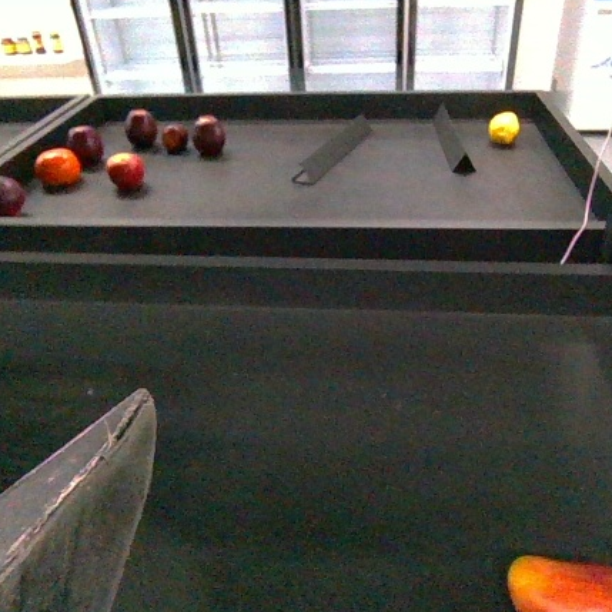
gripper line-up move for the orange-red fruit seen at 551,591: 15.4 cm to the right, 35.2 cm down
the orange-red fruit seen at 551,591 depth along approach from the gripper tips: 18.5 cm
